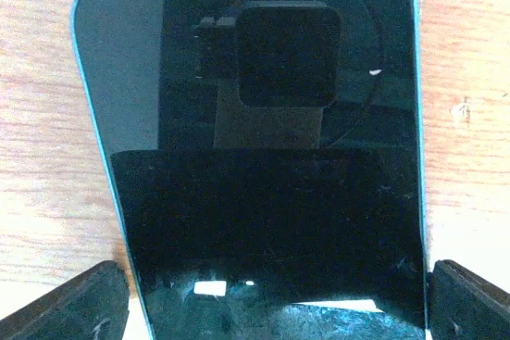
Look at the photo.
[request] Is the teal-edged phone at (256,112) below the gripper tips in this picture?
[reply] no
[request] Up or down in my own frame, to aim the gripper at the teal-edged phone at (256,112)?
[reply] up
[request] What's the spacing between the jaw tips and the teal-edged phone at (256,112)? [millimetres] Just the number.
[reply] 45
